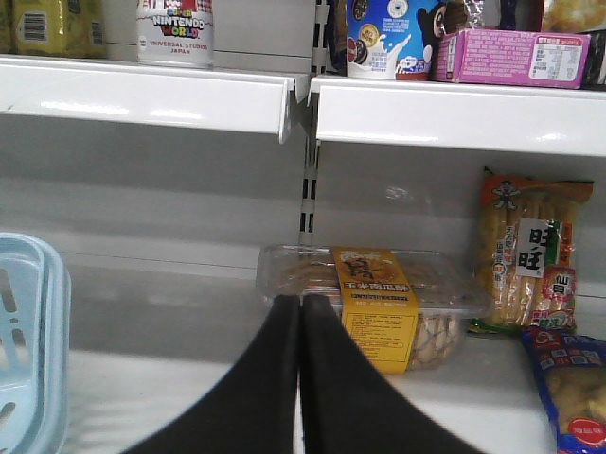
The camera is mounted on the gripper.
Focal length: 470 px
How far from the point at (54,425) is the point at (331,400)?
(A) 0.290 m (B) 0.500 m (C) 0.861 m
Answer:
A
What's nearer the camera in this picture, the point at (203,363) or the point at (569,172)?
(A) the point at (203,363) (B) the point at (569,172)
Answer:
A
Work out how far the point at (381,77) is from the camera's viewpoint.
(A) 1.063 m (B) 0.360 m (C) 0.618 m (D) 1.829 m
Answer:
B
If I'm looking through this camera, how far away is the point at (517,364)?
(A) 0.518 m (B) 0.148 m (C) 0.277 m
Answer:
A
